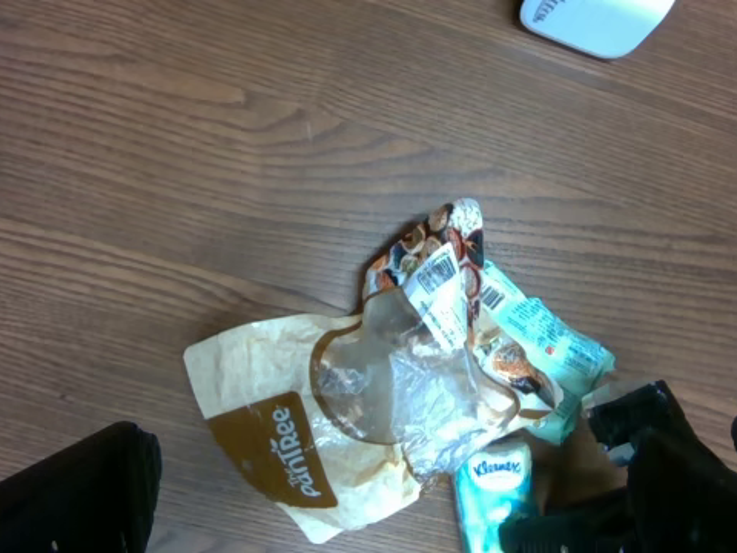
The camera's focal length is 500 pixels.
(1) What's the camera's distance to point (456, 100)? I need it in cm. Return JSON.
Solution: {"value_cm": 35.2}
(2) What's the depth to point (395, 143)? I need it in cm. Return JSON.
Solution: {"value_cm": 34.5}
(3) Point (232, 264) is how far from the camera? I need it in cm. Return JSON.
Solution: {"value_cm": 32.7}
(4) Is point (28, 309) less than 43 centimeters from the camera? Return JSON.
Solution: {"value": true}
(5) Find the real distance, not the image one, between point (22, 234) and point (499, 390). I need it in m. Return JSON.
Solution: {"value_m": 0.310}
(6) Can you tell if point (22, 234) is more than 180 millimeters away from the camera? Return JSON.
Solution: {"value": true}
